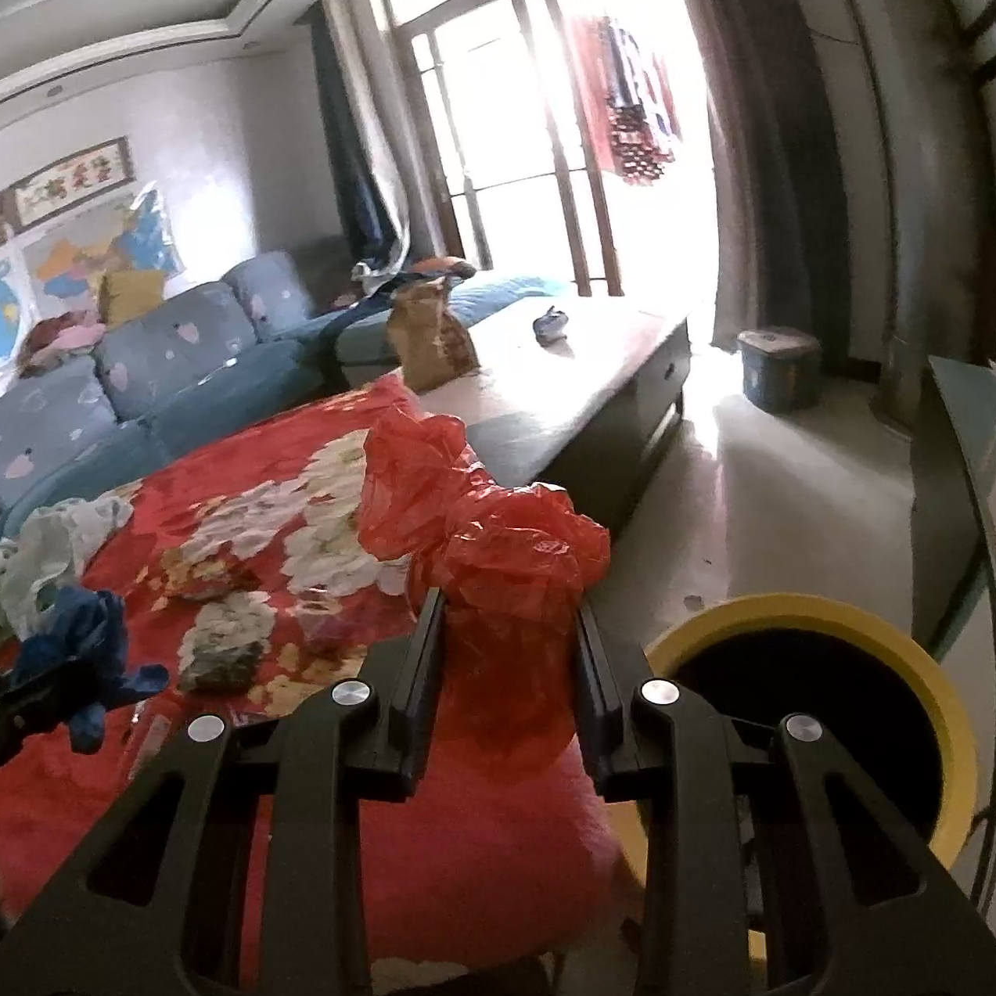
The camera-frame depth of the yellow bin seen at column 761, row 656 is 310 millimetres.
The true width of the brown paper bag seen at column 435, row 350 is 164 millimetres.
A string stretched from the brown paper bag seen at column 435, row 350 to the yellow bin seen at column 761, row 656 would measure 948 millimetres.
